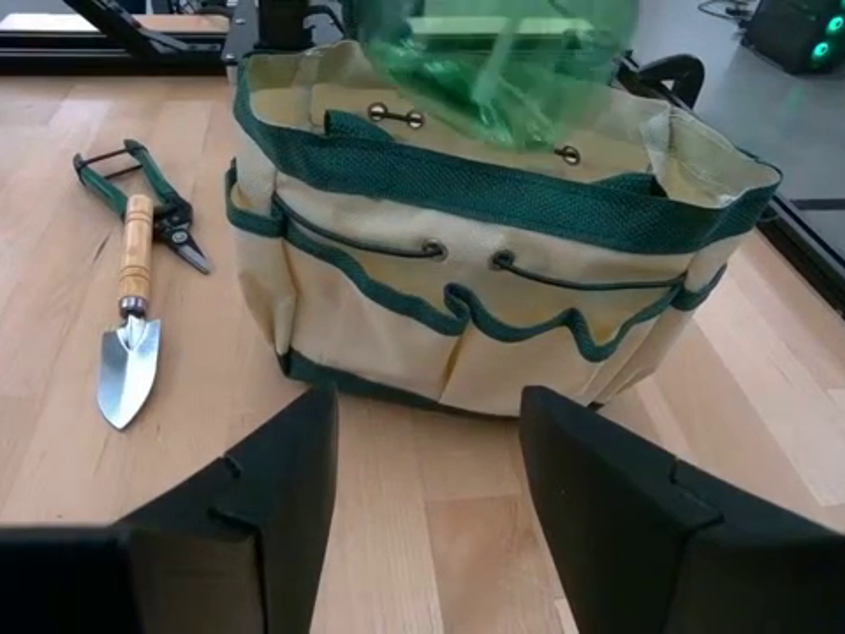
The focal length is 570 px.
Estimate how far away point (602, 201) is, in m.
0.18
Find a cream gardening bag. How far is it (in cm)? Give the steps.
Location: (465, 272)
Endpoints: (227, 195), (714, 282)
Size in the image = √((714 − 227)² + (282 − 195)²) = 495 px
Physical size ≈ 18.8 cm
Depth = focal length × physical size ÷ size in the image = 570 × 18.8 ÷ 495 = 21.6 cm
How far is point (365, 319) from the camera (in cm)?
23.8
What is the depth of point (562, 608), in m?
0.23
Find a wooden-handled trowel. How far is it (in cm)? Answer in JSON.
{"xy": [129, 346], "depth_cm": 31.3}
